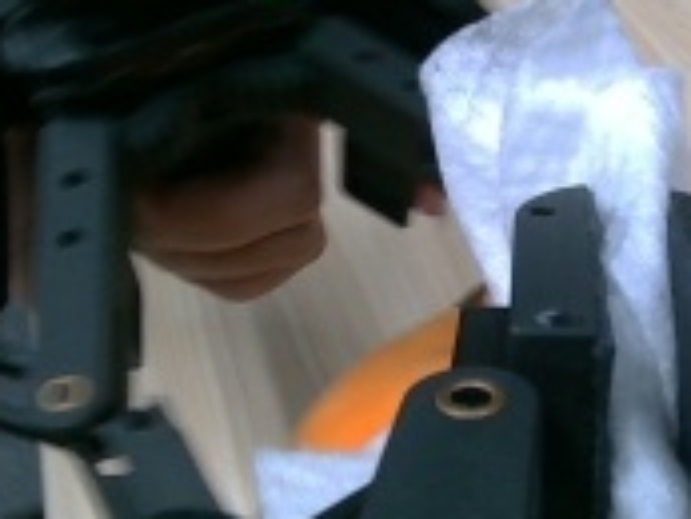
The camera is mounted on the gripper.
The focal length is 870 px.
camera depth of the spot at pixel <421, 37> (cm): 16.2
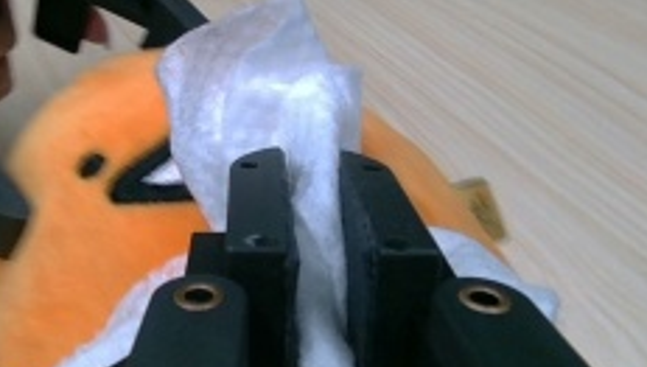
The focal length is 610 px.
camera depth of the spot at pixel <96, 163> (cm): 13.0
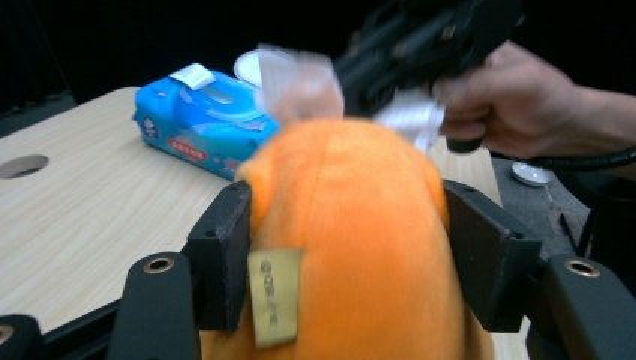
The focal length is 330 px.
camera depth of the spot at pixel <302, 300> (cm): 7.9
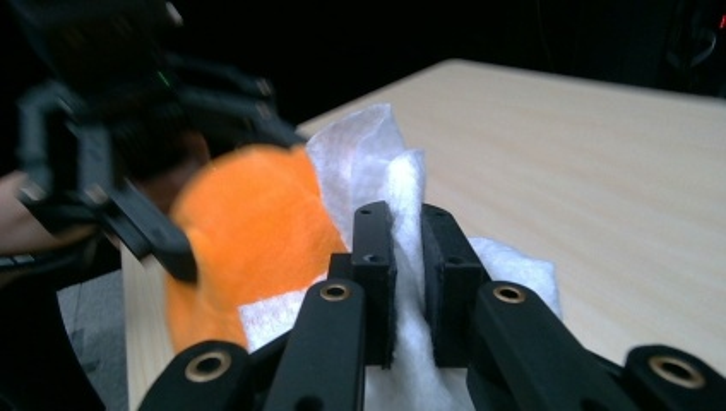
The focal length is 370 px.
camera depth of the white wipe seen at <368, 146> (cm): 12.9
